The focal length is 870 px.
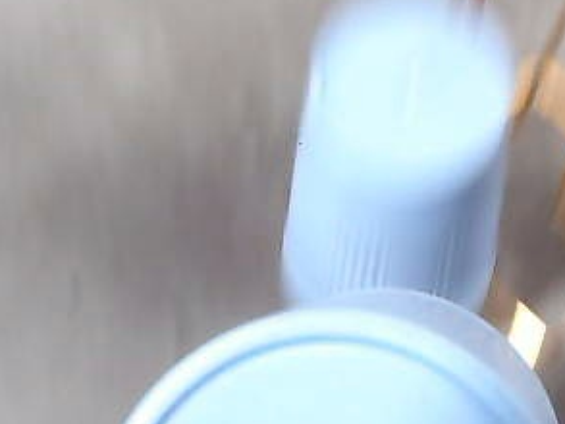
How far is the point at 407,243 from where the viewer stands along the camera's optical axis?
0.256 m

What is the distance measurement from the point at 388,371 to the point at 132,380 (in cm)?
29.2

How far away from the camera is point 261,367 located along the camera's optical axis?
101mm

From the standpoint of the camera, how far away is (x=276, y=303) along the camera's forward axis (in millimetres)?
382

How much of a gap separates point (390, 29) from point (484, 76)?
30 millimetres

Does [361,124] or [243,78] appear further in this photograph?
[243,78]

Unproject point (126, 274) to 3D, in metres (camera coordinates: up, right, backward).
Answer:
(-0.028, -0.070, -0.394)

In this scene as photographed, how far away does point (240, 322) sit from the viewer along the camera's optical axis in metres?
0.380

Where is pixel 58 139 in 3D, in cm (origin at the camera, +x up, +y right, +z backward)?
(3.4, -10.5, -42.5)

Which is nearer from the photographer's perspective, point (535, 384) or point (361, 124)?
point (535, 384)

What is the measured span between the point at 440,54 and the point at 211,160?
0.184m

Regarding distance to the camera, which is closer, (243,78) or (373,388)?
(373,388)

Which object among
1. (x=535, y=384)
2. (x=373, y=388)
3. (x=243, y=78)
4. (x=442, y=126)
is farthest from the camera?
(x=243, y=78)

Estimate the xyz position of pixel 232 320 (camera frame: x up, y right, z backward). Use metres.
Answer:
(-0.048, -0.022, -0.381)

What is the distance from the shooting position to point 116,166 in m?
0.417

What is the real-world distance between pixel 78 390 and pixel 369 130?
0.656 feet

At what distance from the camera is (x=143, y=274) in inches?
15.49

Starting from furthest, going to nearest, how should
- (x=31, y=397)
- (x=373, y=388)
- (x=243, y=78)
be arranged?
(x=243, y=78) > (x=31, y=397) > (x=373, y=388)

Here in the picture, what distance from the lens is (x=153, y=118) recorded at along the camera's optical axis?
42.5 centimetres

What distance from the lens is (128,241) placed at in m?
0.401

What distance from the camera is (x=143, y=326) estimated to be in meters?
0.384

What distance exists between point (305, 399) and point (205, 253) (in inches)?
11.74
